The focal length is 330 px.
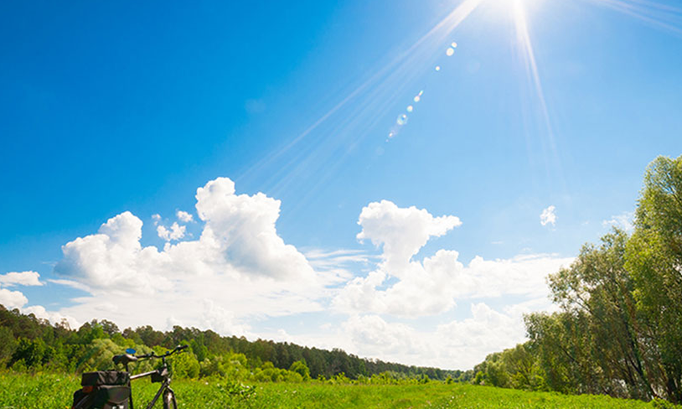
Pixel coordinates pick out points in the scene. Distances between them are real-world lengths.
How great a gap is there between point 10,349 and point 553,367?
95.3 m

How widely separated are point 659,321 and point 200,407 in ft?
107

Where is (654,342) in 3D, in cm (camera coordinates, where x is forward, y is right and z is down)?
(3035, 3019, 1329)

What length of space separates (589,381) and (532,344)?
7.77m

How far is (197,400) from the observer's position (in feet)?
48.2

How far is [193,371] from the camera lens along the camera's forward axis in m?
45.3

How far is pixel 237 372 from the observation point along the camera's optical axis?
48.8 m

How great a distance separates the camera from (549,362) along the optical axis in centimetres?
4597

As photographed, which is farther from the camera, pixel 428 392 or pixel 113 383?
pixel 428 392

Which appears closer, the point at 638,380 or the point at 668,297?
the point at 668,297

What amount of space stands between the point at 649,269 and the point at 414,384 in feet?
207

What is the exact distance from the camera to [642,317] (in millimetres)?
29817

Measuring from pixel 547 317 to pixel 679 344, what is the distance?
78.8 feet

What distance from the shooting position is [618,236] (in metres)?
35.9

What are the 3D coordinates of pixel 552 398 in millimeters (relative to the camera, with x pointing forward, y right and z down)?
(23913, 16016, 14697)

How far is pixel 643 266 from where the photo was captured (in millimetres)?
24581

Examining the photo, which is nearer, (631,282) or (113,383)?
(113,383)

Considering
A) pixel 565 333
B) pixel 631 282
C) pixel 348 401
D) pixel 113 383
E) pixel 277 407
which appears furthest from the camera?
pixel 565 333

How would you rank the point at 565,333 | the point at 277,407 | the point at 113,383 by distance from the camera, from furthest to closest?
1. the point at 565,333
2. the point at 277,407
3. the point at 113,383

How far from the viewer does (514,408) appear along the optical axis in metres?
13.3

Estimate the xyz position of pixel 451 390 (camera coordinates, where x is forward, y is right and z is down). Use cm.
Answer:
(5113, 1772, 2984)

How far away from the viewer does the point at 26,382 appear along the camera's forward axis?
11175 millimetres

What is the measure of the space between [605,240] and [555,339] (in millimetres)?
16542
